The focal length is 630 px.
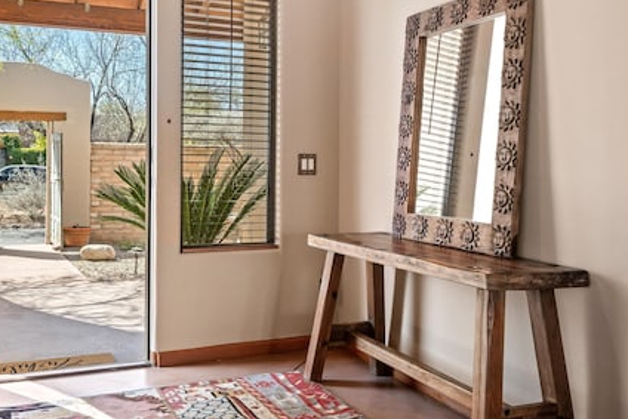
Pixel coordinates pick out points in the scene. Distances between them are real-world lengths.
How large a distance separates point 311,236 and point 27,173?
22.2 feet

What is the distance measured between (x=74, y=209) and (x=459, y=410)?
709cm

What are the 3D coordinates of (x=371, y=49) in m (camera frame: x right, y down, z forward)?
(0.32, -0.90, 3.53)

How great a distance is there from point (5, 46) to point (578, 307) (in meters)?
7.97

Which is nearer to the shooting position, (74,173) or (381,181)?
(381,181)

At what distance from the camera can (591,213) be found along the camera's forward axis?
2.24 meters

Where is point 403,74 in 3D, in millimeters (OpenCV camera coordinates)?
(450, -681, 3173)

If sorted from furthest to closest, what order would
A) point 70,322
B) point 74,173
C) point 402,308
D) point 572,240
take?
point 74,173 > point 70,322 > point 402,308 > point 572,240

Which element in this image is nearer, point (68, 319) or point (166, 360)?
point (166, 360)

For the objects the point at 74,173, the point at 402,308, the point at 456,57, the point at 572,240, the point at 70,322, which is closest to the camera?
the point at 572,240

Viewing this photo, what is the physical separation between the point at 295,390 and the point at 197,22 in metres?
2.05

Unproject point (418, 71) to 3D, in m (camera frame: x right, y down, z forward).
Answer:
(0.51, -0.67, 3.07)

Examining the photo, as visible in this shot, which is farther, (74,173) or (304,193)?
(74,173)

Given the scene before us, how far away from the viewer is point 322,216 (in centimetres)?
388

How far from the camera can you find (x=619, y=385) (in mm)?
2173

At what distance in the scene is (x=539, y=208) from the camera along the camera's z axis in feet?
8.04

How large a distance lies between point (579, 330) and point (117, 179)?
24.1ft

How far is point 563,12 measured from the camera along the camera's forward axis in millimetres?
2315

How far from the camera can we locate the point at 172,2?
339 cm

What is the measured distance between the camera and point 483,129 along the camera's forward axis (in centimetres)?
267

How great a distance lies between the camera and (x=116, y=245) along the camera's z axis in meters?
8.59

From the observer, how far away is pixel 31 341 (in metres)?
4.15

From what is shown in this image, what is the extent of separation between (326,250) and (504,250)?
1188 millimetres
